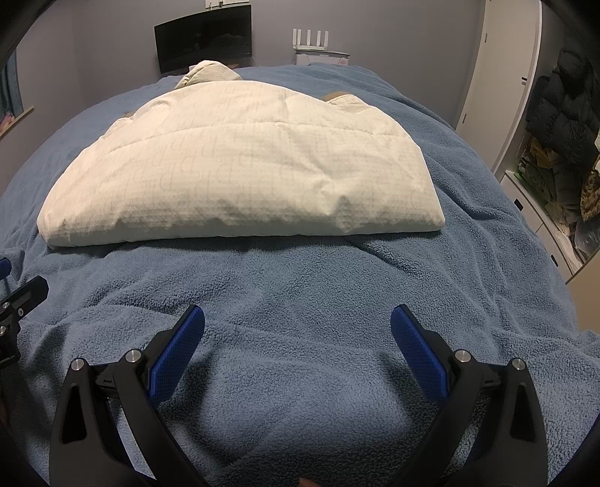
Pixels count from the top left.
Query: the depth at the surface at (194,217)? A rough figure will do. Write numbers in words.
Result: nineteen centimetres
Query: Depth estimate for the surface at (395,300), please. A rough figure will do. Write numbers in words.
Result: nineteen centimetres
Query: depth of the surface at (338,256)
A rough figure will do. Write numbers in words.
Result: twenty-two centimetres
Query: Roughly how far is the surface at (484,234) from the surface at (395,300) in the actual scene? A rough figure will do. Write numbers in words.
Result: seventeen centimetres
